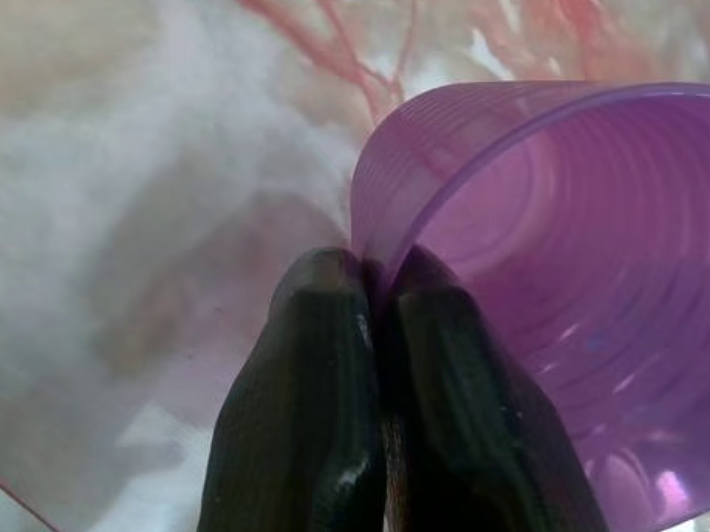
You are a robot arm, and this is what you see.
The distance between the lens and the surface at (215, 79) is 18.0cm.
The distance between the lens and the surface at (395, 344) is 7.5cm.
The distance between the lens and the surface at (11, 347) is 14.2cm.
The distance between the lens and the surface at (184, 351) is 16.3cm.
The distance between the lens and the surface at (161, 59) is 17.2cm.
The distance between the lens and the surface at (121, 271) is 15.7cm.
